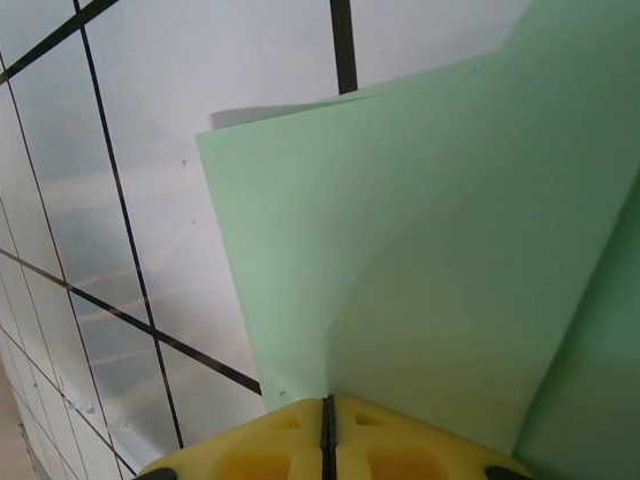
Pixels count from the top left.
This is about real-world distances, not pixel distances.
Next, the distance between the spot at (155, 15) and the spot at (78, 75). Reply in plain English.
Roughly 5.6 centimetres.
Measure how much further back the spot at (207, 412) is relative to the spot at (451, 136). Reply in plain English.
Estimated 8.3 centimetres.
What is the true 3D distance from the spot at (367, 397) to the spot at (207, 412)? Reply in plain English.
Somewhere around 7.7 centimetres.
